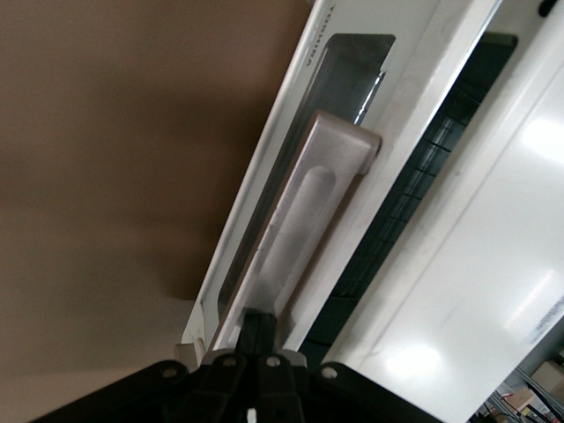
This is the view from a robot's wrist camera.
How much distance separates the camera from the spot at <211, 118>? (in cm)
27.9
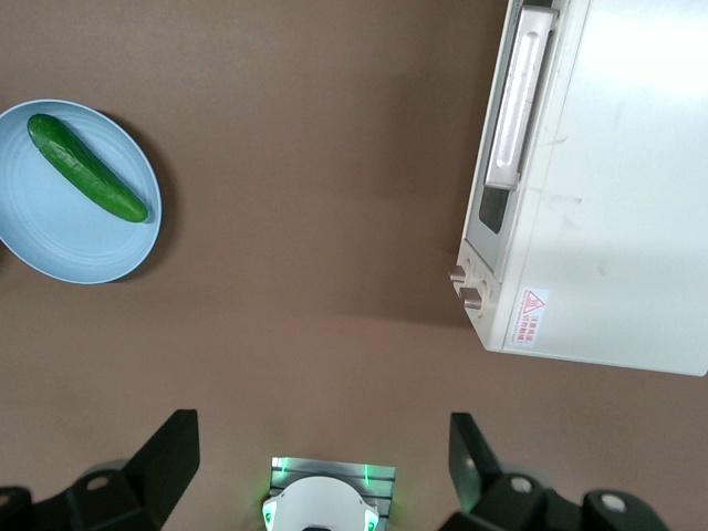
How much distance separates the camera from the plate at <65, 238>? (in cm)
55.4
